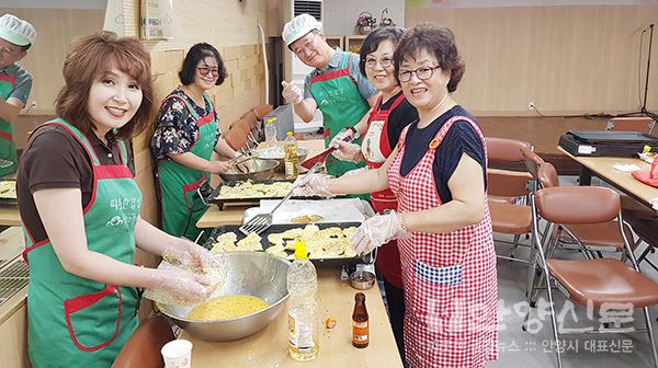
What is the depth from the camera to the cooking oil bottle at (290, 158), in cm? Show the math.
Opposite edges: (289, 131), (292, 179)
True size parallel to the image plane ≈ 28.9 cm
Apparent size = sqrt((292 - 289)^2 + (179 - 131)^2) = 48 px
Focal length ≈ 510 px
Distance from the camera = focal length * true size / apparent size = 510 * 28.9 / 48 = 307.1 cm
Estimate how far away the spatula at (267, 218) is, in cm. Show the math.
Opposite edges: (242, 233), (321, 166)
True size parallel to the image plane ≈ 41.3 cm
Apparent size = sqrt((321 - 242)^2 + (233 - 166)^2) = 104 px
Distance from the camera = focal length * true size / apparent size = 510 * 41.3 / 104 = 202.5 cm
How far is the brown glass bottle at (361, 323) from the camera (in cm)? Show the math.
Opposite edges: (361, 291), (360, 348)
True size parallel to the image plane ≈ 15.5 cm
Apparent size = sqrt((361 - 360)^2 + (348 - 291)^2) = 57 px
Distance from the camera = focal length * true size / apparent size = 510 * 15.5 / 57 = 138.7 cm
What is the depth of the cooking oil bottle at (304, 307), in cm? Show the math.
Opposite edges: (302, 239), (303, 361)
True size parallel to the image plane ≈ 32.0 cm
Apparent size = sqrt((303 - 302)^2 + (361 - 239)^2) = 122 px
Distance from the camera = focal length * true size / apparent size = 510 * 32.0 / 122 = 133.8 cm
